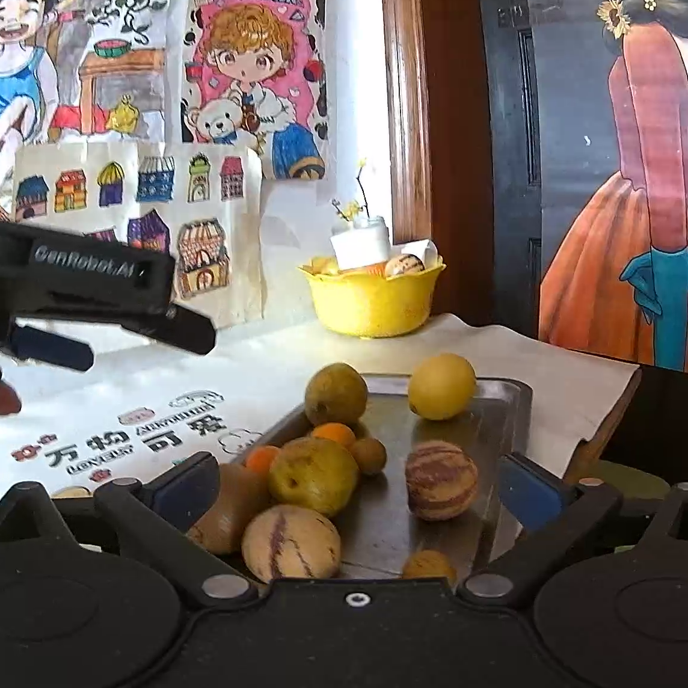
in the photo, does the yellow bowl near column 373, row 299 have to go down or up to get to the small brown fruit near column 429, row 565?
down

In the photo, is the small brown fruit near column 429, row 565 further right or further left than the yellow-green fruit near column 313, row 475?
right

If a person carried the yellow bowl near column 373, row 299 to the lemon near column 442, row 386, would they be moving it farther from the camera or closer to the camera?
closer

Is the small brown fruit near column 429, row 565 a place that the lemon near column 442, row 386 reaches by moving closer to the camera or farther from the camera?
closer

